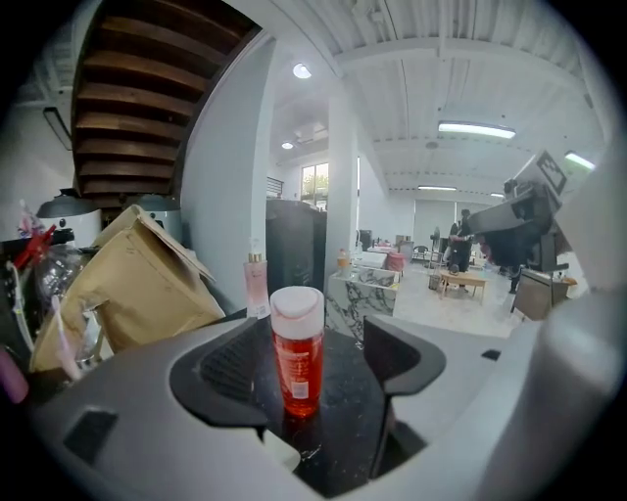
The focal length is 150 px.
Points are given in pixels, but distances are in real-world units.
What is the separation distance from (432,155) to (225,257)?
430.0 centimetres

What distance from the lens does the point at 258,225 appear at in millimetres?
741

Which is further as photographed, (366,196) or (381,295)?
(366,196)

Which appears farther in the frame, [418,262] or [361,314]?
[418,262]

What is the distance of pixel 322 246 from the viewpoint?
155.2 centimetres

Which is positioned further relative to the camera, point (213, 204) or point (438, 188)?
point (438, 188)

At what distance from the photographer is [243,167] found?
28.06 inches

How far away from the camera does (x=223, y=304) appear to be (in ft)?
3.366

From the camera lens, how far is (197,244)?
1238mm

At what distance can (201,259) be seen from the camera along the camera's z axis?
1206mm

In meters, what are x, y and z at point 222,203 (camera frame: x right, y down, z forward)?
(-0.581, -0.293, 0.863)

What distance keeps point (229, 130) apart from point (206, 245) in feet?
2.977

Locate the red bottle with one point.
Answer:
[297, 351]

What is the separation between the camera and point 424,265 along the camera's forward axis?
460.7cm

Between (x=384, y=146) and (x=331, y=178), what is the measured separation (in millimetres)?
2200

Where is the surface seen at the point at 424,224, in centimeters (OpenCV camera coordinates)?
(401.7, -82.1, 446.9)

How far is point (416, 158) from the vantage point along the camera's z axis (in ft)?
9.172

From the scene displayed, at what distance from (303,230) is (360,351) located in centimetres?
96.3
